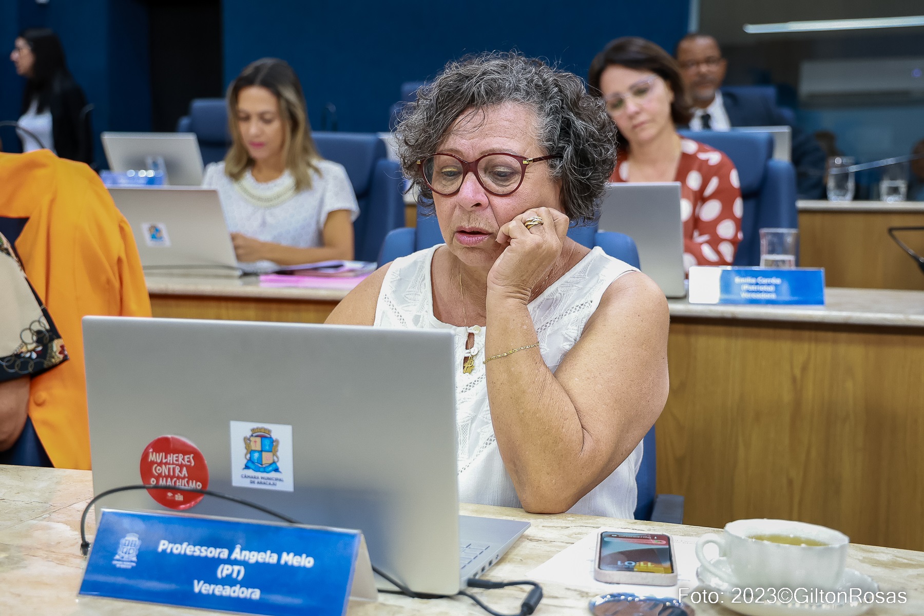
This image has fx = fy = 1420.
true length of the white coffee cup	12 cm
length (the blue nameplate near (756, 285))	23 cm
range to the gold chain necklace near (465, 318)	174 cm
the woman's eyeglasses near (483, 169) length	16 cm
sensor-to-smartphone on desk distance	127 cm
